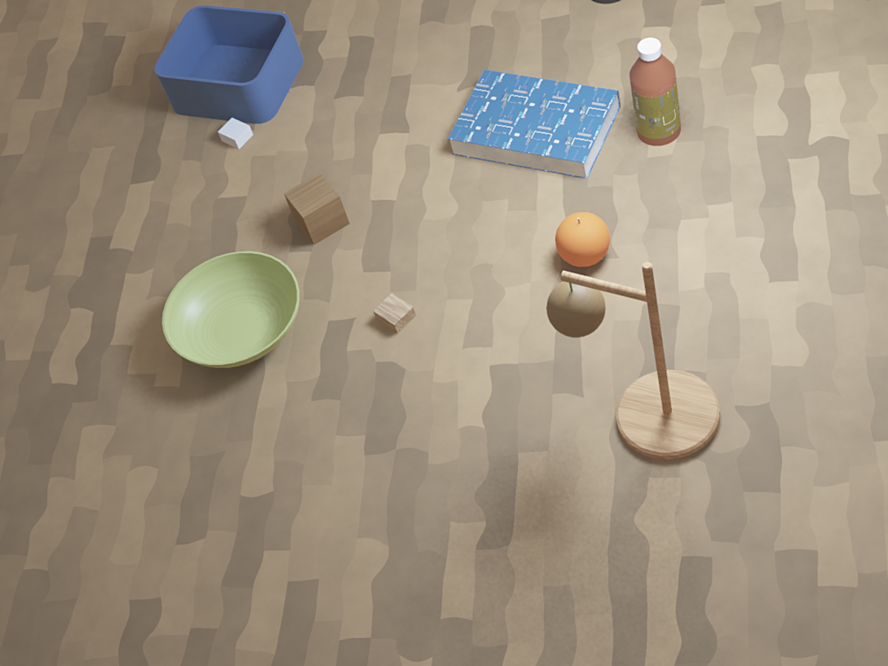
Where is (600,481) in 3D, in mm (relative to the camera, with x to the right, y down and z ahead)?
(190, 180, 1870)

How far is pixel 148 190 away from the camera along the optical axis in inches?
91.33

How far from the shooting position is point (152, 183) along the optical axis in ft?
7.632

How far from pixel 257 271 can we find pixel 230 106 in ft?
1.094

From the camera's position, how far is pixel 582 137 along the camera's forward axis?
2.167m

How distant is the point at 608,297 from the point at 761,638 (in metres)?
0.521

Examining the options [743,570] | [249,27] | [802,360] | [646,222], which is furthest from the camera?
[249,27]

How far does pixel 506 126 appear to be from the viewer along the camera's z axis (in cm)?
220.8

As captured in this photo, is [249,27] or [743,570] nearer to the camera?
[743,570]

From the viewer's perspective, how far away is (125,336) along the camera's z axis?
2156 mm

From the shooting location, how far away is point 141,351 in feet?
7.001

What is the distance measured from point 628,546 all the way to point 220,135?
37.24 inches

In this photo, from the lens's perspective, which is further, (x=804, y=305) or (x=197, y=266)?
(x=197, y=266)

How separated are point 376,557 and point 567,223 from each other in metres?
0.512

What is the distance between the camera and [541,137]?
2.182 m

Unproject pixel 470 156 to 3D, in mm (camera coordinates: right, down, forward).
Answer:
(38, -255, 2231)

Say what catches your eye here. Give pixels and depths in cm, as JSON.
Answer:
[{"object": "bowl", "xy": [231, 309], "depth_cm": 214.2}]

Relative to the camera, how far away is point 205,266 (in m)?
2.142
